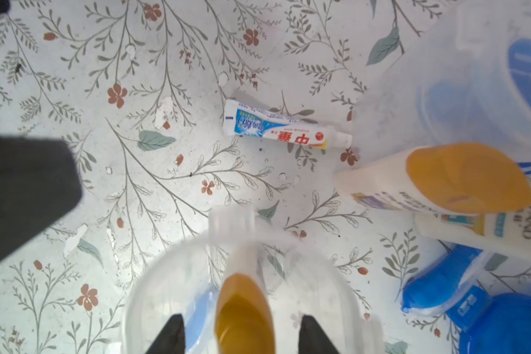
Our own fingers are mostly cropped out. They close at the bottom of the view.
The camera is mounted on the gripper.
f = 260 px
The z-distance from the camera to the orange-capped white bottle at x=245, y=338 is 9.5 cm.
The gripper's remaining advance to be level with the loose blue four-tab lid at x=516, y=346 is 7.2 cm.
With the gripper as reference, the loose blue four-tab lid at x=516, y=346 sits to the right.
To point straight at the loose blue four-tab lid at x=516, y=346, the robot's hand shifts in its camera picture down.
To aim the arm at the orange-capped white bottle at x=245, y=338, jog it 0.1 cm right and 0.2 cm down.
